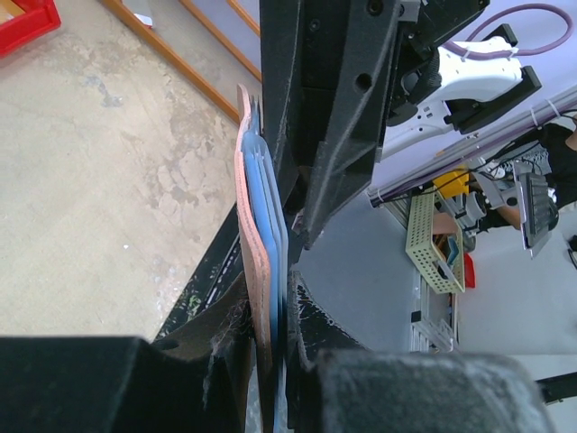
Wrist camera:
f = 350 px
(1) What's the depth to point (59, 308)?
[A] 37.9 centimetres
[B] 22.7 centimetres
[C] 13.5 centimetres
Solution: A
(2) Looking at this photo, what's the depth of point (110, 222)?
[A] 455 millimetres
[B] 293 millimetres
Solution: A
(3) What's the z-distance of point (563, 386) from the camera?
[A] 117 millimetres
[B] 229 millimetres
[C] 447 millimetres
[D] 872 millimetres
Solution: D
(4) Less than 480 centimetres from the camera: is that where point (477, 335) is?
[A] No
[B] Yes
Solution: B
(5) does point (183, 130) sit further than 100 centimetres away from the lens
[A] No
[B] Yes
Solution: A
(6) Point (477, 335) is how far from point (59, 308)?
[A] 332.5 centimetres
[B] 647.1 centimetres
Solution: A
